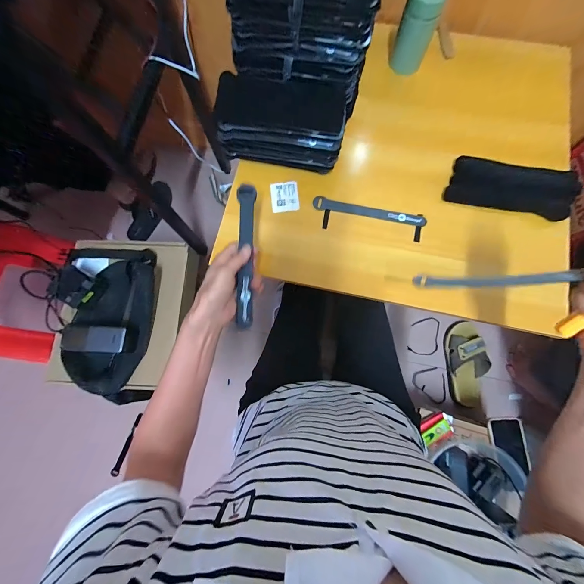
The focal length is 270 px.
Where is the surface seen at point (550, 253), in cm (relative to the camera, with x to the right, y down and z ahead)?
(45.2, -6.7, 47.0)

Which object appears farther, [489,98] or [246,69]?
[489,98]

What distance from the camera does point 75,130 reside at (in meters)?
0.816

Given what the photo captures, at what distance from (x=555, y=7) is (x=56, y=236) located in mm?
1435

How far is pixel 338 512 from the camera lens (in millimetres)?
191

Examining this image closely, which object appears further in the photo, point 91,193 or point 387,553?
point 91,193

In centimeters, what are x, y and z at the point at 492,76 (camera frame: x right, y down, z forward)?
(39.7, -42.5, 53.0)

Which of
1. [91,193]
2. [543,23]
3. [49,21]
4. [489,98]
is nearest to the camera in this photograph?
[49,21]

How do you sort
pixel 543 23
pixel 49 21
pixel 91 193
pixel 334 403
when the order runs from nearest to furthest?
pixel 334 403 → pixel 49 21 → pixel 543 23 → pixel 91 193

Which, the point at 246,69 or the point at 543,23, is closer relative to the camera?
the point at 246,69

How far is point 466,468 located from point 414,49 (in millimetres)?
898

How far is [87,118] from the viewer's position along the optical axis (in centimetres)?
82.7

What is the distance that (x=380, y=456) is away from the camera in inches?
10.24

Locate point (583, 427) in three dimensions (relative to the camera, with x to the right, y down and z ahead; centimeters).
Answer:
(28.1, 13.1, 25.9)

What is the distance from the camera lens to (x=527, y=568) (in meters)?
0.184

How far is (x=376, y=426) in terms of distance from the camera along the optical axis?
1.035ft

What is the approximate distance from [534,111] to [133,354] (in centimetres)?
94.7

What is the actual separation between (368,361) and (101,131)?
3.594ft

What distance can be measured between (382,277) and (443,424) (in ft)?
1.551

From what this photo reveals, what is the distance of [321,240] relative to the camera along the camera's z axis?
18.89 inches

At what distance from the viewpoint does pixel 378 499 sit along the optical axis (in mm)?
208

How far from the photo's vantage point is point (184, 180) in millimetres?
1070

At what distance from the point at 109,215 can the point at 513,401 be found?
1.548 m
